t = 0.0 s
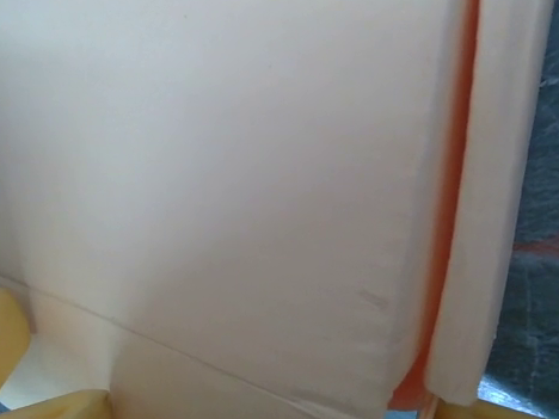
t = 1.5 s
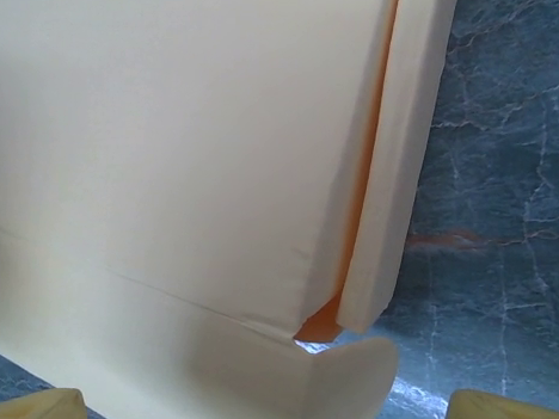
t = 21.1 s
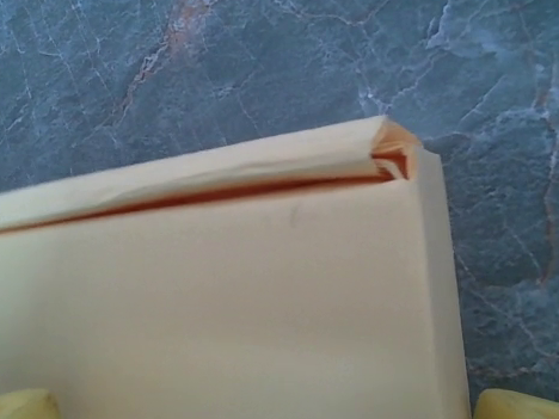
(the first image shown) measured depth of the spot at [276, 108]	0.072 meters.
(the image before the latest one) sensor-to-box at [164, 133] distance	0.114 meters.
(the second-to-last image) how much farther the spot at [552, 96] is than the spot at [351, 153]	0.024 meters.
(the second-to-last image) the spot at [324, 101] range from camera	0.099 meters.
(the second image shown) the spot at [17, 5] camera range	0.143 meters.
